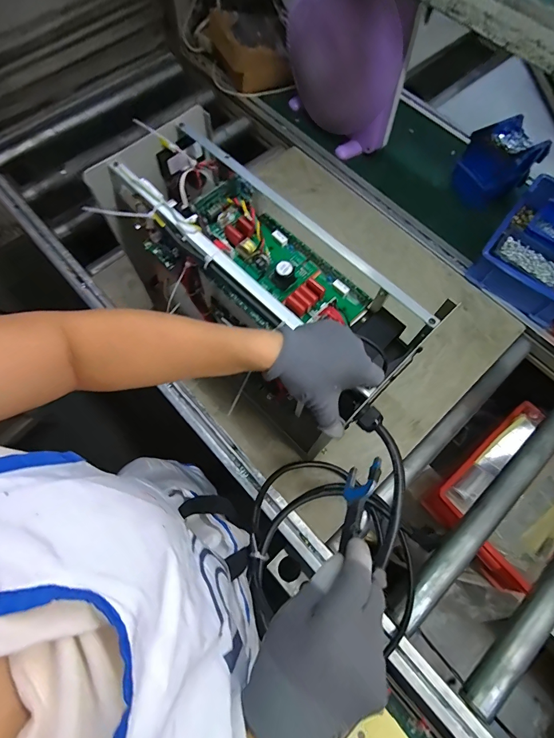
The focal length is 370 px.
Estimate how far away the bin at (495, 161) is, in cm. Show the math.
Endpoints: (523, 116), (455, 193)
Physical span: about 23.2 cm
Span in pixels = sqrt((523 - 455)^2 + (193 - 116)^2) = 103 px
Depth = focal length * physical span / span in pixels = 370 * 23.2 / 103 = 83.3 cm
